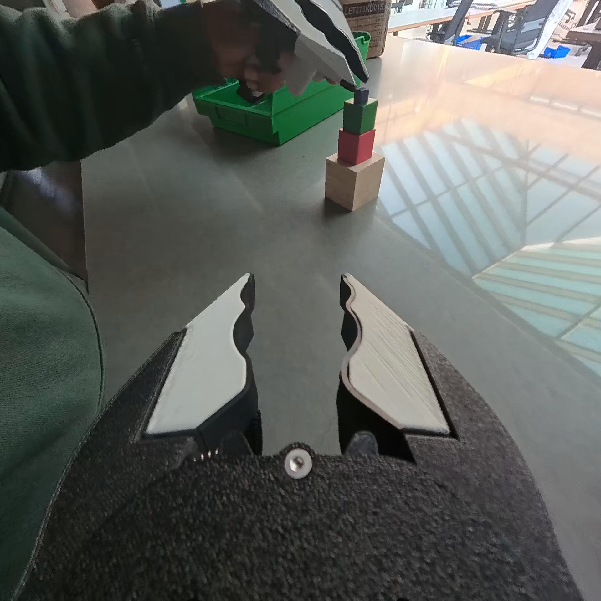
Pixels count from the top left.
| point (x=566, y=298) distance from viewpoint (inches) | 9 |
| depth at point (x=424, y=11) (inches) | 114 |
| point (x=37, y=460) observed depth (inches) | 5 |
